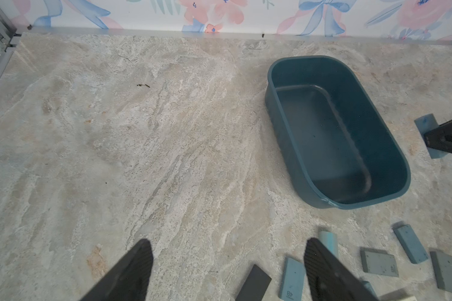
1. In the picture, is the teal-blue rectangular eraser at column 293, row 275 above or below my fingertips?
Below.
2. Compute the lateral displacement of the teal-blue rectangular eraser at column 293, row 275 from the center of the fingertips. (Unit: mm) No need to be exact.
80 mm to the right.
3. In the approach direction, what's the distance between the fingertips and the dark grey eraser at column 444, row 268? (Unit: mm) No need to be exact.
111 mm.
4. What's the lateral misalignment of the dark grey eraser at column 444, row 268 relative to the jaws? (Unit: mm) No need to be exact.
303 mm to the right.
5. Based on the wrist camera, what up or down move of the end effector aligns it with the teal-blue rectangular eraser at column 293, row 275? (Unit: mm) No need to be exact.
179 mm down.
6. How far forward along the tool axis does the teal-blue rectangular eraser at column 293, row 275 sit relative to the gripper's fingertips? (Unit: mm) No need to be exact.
89 mm.
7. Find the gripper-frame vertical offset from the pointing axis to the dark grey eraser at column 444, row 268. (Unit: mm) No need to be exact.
202 mm down.
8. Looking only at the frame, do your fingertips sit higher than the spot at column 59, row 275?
Yes.
